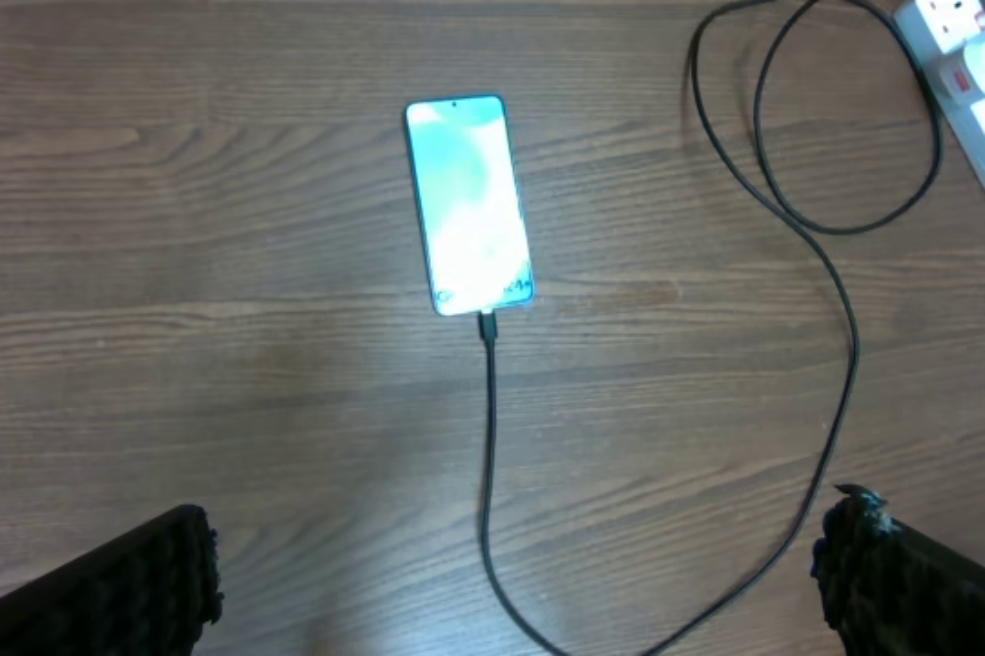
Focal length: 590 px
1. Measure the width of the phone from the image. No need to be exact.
Around 3 in, I'd say.
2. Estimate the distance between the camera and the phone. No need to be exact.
About 17 in from the camera.
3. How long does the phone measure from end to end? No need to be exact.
I make the phone about 6 in.
